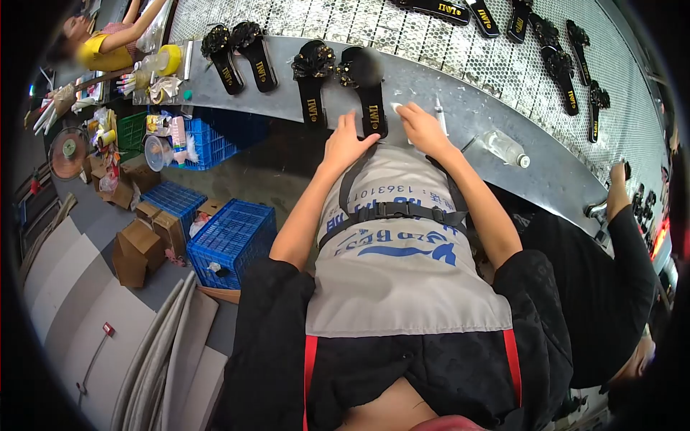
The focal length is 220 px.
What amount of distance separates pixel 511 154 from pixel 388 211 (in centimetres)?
35.2

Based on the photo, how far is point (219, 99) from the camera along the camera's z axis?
562mm

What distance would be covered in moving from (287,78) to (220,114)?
169.4cm

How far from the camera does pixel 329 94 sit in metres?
0.538

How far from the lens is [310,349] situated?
16.1 centimetres

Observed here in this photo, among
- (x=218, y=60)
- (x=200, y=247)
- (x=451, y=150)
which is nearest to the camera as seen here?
(x=451, y=150)

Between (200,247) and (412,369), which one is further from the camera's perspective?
(200,247)

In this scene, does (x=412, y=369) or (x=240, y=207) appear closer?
(x=412, y=369)

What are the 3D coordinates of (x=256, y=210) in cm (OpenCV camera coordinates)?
(-74.7, 3.2, 166.7)

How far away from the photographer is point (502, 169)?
54.4 centimetres

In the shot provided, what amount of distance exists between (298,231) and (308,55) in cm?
41.0

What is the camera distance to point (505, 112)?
0.463m

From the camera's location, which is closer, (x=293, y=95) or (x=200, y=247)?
(x=293, y=95)

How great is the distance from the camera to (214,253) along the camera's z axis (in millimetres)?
1176

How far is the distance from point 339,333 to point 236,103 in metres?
0.676

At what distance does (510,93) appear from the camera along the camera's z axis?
45.5cm

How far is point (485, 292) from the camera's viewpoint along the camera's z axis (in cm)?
18.4

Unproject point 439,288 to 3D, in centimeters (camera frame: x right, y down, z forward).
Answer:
(8.4, 7.7, 18.4)

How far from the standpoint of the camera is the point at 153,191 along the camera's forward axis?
1583 mm

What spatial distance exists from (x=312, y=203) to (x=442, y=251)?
0.264 m

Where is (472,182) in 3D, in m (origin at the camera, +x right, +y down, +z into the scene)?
(0.237, -0.046, 0.379)

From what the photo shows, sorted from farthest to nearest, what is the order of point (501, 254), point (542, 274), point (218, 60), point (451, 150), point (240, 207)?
point (240, 207) > point (218, 60) > point (451, 150) > point (501, 254) > point (542, 274)

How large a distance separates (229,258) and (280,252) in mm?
1029
